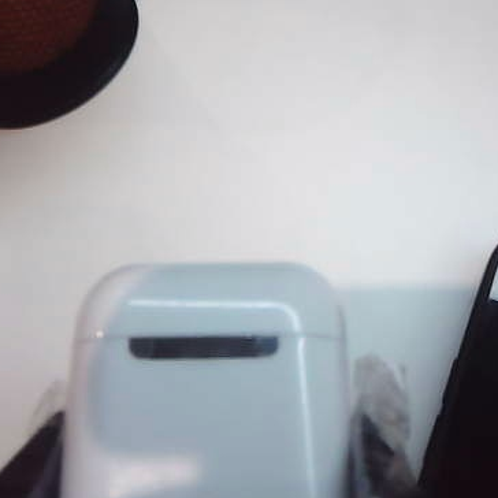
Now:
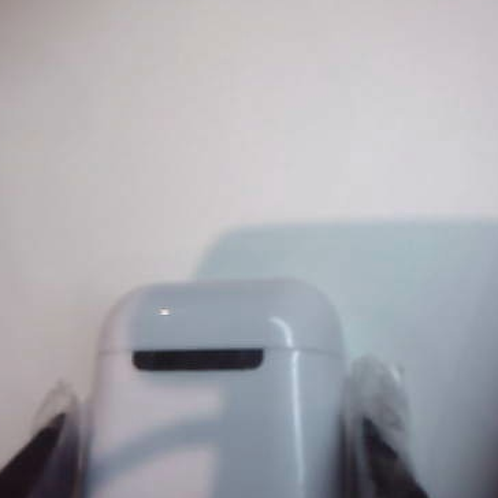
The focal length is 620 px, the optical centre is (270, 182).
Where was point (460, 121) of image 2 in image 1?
[380, 263]
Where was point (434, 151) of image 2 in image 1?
[362, 286]
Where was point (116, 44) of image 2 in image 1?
[128, 196]
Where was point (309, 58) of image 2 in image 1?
[273, 211]
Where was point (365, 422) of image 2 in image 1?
on the gripper
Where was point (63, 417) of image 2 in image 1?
on the gripper
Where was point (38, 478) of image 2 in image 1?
on the gripper
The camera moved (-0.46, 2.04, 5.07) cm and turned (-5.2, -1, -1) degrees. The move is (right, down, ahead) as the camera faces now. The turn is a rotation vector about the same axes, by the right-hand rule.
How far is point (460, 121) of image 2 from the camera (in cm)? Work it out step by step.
Match in image 1: (380, 263)
Lens distortion: small
With the camera's turn undone = (380, 263) rotated by (5.2, 1, 1) degrees = (389, 208)
Shift in y = 208 - 121 = 87 px
Pixels from centre = 208 - 182 = 26 px
Depth = (focal length * move down - pixels from centre * move ahead) / shift = (620 * 2.04 - 26 * 5.07) / 87 = (1264.8 - 131.82) / 87 = 1132.98 / 87 = 13.0 cm
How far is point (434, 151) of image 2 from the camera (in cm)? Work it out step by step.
Match in image 1: (362, 286)
Lens distortion: small
With the camera's turn undone = (362, 286) rotated by (5.2, 1, 1) degrees = (371, 231)
Shift in y = 231 - 151 = 80 px
Pixels from centre = 231 - 182 = 49 px
Depth = (focal length * move down - pixels from centre * move ahead) / shift = (620 * 2.04 - 49 * 5.07) / 80 = (1264.8 - 248.43) / 80 = 1016.37 / 80 = 12.7 cm
